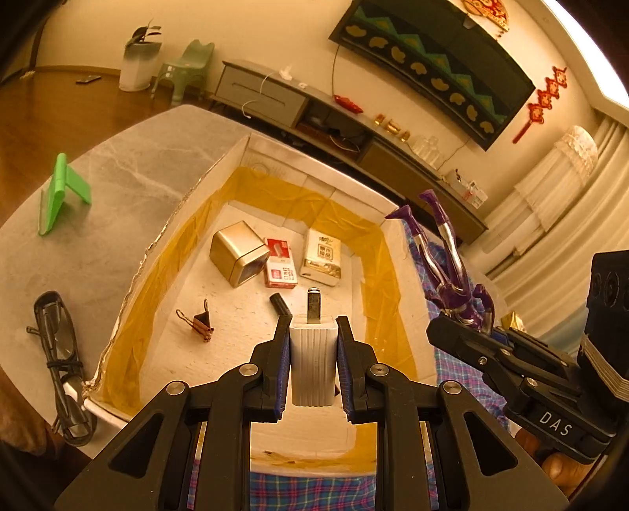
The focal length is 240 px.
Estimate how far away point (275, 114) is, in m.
1.355
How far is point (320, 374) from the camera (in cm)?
10.3
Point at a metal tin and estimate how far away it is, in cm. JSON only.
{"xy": [238, 254], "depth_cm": 24.4}
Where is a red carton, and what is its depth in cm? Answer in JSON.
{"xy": [280, 269], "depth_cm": 29.8}
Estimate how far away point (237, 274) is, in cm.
25.3
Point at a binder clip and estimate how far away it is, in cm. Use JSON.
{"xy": [199, 324], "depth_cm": 20.3}
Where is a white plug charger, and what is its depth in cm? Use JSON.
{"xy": [313, 364], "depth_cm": 10.3}
